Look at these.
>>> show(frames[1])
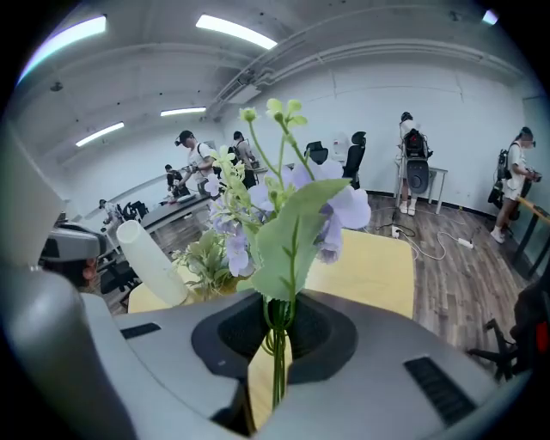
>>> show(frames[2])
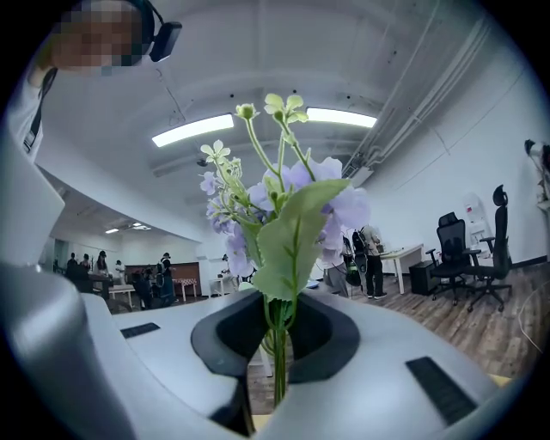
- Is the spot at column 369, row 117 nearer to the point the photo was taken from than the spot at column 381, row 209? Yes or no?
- Yes.
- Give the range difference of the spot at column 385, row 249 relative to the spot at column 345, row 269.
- Roughly 0.84m.
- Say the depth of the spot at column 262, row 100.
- Roughly 1.91m.
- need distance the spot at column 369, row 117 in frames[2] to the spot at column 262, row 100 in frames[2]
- Roughly 1.92m.
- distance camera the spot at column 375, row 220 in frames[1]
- Roughly 1.65m.
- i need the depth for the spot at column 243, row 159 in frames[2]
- Roughly 3.09m.
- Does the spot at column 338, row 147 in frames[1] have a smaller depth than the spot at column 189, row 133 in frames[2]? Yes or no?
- No.
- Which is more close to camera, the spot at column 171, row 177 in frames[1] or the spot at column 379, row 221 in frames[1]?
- The spot at column 379, row 221 in frames[1].
